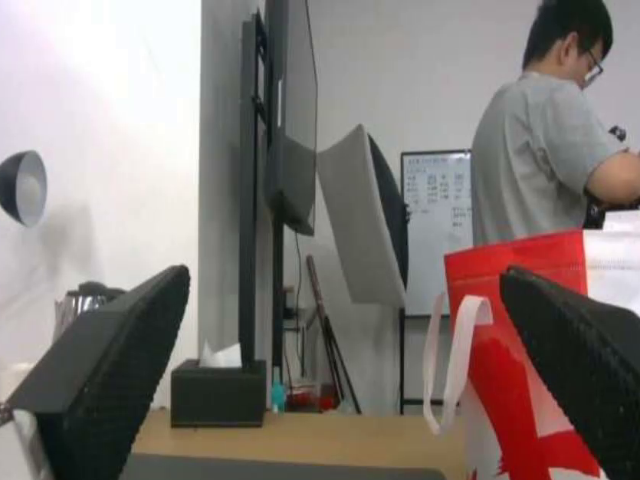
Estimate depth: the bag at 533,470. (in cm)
34.7 centimeters
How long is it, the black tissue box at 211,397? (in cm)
20.4 centimeters
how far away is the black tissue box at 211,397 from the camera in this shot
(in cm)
81.7 centimeters
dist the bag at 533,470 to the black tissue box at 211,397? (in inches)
25.3 inches
